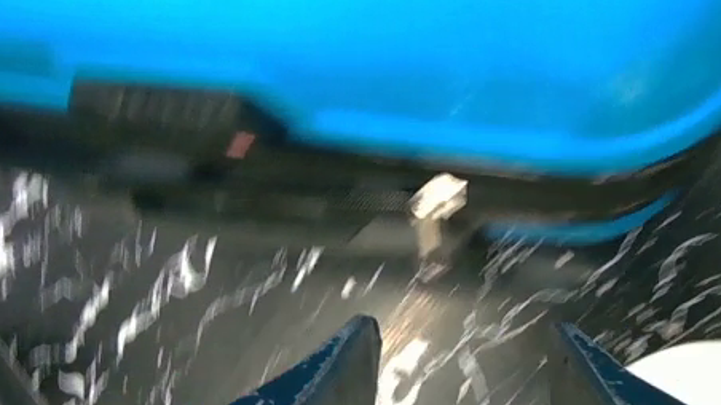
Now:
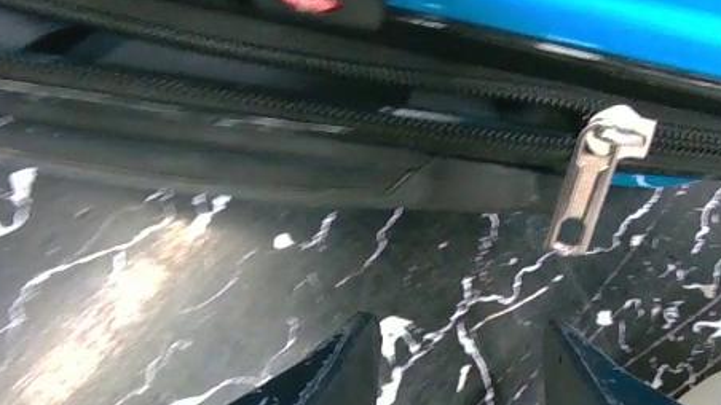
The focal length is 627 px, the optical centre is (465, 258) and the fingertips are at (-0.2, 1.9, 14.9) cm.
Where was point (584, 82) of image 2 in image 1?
[413, 172]
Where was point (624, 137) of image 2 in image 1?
[431, 204]
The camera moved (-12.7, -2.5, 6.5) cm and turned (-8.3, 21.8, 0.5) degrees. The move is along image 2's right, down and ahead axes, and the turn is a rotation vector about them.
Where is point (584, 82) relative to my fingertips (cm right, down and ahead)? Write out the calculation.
Match in image 1: (413, 172)
Lens distortion: small
With the camera's turn undone = (413, 172) rotated by (8.3, -21.8, -0.5) degrees = (143, 62)
Parallax in x = 143 − 584 = -441 px
Pixels from centre = 143 − 465 = -322 px
Depth = (focal length × move right − pixels from centre × move ahead) ÷ parallax = (627 × (-12.7) − (-322) × 6.5) ÷ (-441) = (-7962.9 − (-2093)) ÷ (-441) = -5869.9 ÷ (-441) = 13.3 cm
Right of the camera = (x − centre x) × depth ÷ focal length = (584 − 465) × 13.3 ÷ 627 = 2.5 cm
Down from the camera = (y − centre y) × depth ÷ focal length = (82 − 258) × 13.3 ÷ 627 = -3.7 cm
From the fingertips = (right, down, depth) − fingertips = (2.5, -3.7, 13.3) − (-0.2, 1.9, 14.9) = (2.7, -5.6, -1.6) cm
If I closed now, would that point be between the fingertips? no
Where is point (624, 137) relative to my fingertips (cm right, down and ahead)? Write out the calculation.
Match in image 1: (431, 204)
Lens distortion: small
With the camera's turn undone = (431, 204) rotated by (8.3, -21.8, -0.5) degrees = (168, 100)
Parallax in x = 168 − 624 = -456 px
Pixels from centre = 168 − 465 = -297 px
Depth = (focal length × move right − pixels from centre × move ahead) ÷ parallax = (627 × (-12.7) − (-297) × 6.5) ÷ (-456) = (-7962.9 − (-1930.5)) ÷ (-456) = -6032.4 ÷ (-456) = 13.2 cm
Right of the camera = (x − centre x) × depth ÷ focal length = (624 − 465) × 13.2 ÷ 627 = 3.3 cm
Down from the camera = (y − centre y) × depth ÷ focal length = (137 − 258) × 13.2 ÷ 627 = -2.5 cm
From the fingertips = (right, down, depth) − fingertips = (3.3, -2.5, 13.2) − (-0.2, 1.9, 14.9) = (3.5, -4.4, -1.7) cm
If I closed now, would that point be between the fingertips? no
